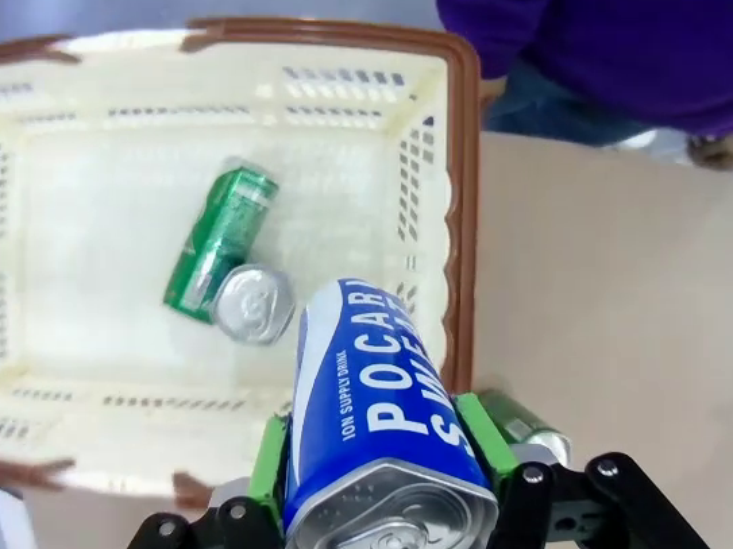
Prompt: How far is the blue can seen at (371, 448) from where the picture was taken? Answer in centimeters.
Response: 9.8 centimeters

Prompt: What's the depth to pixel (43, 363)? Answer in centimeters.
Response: 40.1 centimeters

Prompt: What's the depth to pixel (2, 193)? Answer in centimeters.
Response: 35.8 centimeters

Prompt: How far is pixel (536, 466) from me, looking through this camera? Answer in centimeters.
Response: 10.1 centimeters

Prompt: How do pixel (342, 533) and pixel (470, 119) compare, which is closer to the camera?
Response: pixel (342, 533)

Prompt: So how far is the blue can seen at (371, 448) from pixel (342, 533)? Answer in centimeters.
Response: 2.0 centimeters

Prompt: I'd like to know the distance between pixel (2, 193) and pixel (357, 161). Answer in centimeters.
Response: 33.6 centimeters

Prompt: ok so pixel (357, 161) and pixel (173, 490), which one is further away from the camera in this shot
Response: pixel (357, 161)

